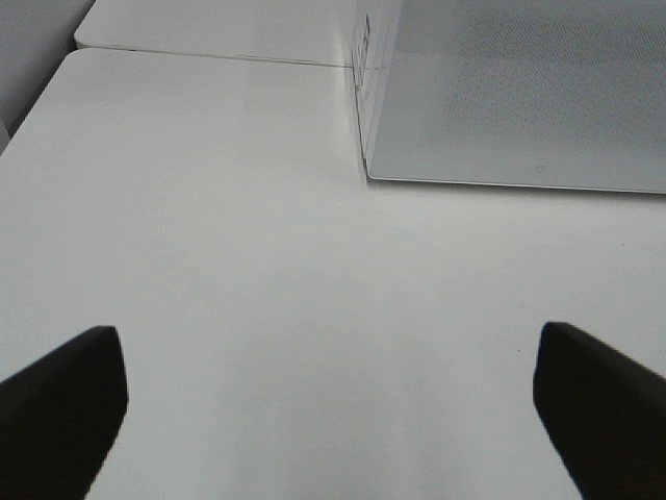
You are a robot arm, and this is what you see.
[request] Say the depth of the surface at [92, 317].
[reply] Approx. 37.8 centimetres.
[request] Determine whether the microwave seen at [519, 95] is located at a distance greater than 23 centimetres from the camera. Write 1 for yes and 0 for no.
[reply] 1
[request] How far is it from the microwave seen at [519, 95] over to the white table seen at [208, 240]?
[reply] Approx. 28.6 centimetres.
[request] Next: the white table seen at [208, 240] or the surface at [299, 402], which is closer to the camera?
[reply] The surface at [299, 402].
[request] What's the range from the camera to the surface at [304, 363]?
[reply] Approx. 36.6 centimetres.
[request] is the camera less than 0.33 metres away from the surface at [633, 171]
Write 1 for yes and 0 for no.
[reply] 0
